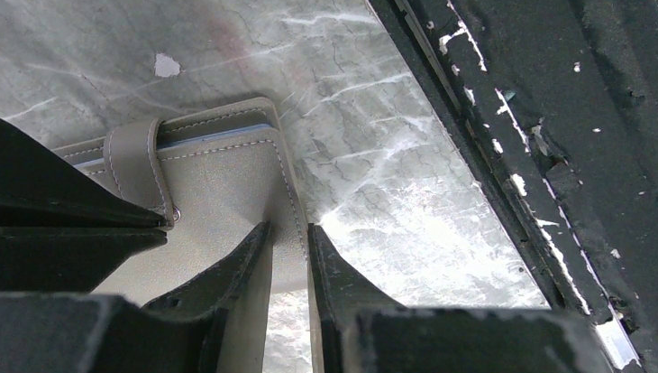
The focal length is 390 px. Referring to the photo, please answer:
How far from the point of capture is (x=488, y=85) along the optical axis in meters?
0.137

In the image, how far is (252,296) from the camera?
91mm

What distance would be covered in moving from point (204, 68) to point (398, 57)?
70mm

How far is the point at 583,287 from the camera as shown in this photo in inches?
6.59

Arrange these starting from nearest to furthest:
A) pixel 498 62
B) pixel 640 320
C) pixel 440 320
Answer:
pixel 440 320
pixel 498 62
pixel 640 320

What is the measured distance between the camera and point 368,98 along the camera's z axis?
0.465 feet

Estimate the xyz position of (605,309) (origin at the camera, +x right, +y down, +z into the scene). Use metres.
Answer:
(0.118, 0.052, 0.171)

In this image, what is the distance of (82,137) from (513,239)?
0.181m

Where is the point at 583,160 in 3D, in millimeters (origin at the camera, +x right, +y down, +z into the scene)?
(92, -10, 146)

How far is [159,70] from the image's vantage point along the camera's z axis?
142 millimetres

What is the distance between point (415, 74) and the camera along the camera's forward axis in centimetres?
13.8

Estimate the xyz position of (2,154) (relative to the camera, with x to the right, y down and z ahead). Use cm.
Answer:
(-7.1, -0.7, 7.9)

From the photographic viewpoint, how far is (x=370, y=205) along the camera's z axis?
0.521 feet

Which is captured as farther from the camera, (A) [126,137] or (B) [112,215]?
(A) [126,137]

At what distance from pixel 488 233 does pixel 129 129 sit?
14.6cm

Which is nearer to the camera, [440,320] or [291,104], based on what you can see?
[440,320]

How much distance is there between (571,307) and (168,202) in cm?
17.4

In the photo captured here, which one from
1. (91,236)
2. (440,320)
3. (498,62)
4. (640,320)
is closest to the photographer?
(440,320)

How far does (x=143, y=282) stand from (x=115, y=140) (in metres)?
0.061

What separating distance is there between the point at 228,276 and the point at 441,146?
3.72 inches

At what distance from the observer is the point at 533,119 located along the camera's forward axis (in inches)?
5.55

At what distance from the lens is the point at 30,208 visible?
0.084 metres

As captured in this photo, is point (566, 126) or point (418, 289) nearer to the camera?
point (566, 126)
